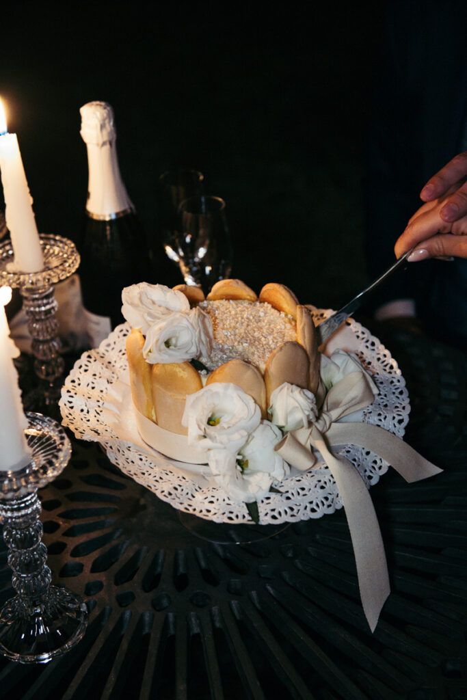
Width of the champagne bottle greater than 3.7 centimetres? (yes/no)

yes

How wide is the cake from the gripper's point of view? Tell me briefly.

Edge to edge, the cake spans 19.7 centimetres.

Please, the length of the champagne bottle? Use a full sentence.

The true length of the champagne bottle, not its pixel size, is 30.1 centimetres.

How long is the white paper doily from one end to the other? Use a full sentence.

Measured end to end, the white paper doily is approximately 32.7 centimetres.

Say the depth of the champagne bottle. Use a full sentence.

Seen from the camera, the champagne bottle lies at a depth of 134.3 centimetres.

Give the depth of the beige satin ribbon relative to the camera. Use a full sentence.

Seen from the camera, the beige satin ribbon lies at a depth of 94.2 centimetres.

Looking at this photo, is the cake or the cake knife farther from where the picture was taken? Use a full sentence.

Between the cake and the cake knife, the one lying at greater depth is the cake knife.

